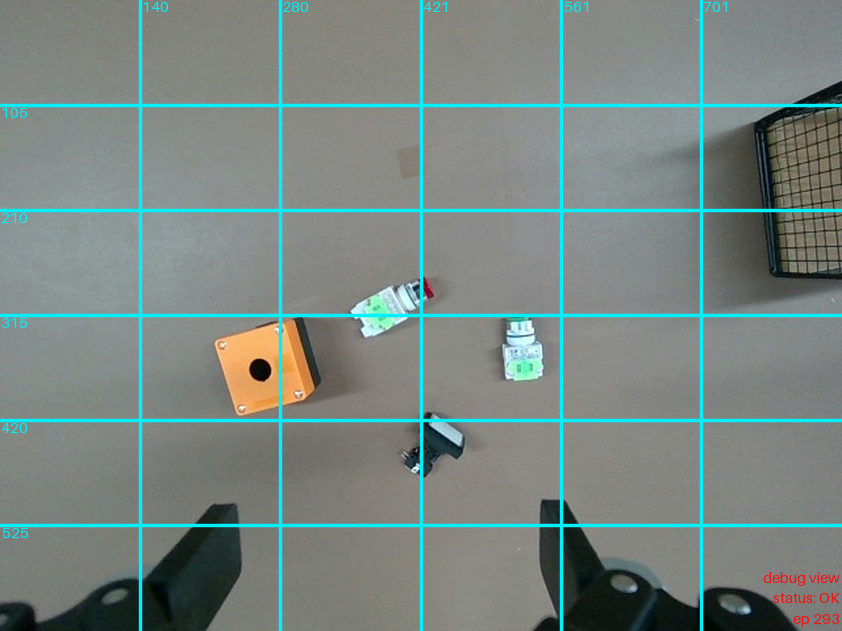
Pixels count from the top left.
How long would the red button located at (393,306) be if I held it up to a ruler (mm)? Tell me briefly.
About 79 mm, I think.
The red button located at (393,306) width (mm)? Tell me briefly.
Around 37 mm across.
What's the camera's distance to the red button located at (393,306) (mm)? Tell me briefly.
Looks like 510 mm.
